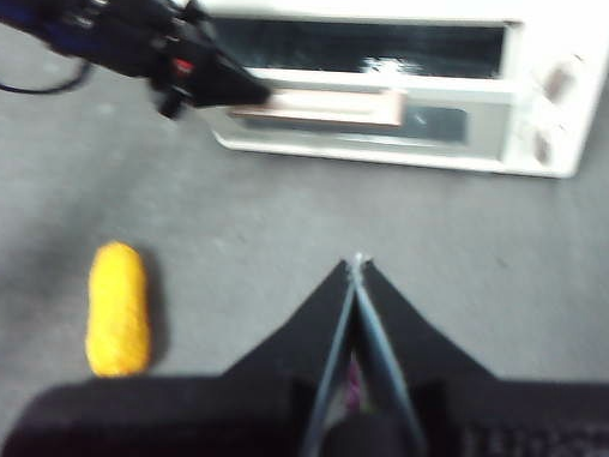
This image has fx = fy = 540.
**Please say distance from gripper finger tip until the oven at (566,61). A rough figure will do.**
34 cm from the fingertips.

